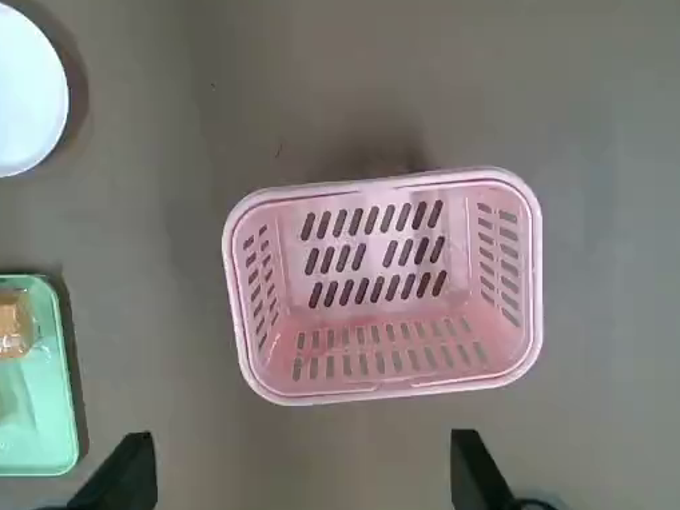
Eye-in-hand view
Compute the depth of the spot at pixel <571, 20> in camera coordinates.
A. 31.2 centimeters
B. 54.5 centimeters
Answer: B
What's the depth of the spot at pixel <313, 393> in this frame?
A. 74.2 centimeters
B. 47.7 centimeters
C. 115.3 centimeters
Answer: B
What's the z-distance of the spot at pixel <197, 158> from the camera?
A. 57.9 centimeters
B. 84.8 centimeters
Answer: A
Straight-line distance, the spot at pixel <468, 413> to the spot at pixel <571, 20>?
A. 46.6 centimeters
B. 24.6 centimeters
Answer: A
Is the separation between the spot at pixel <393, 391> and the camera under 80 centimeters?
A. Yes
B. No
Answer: A
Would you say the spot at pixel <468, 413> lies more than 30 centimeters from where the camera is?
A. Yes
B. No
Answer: A
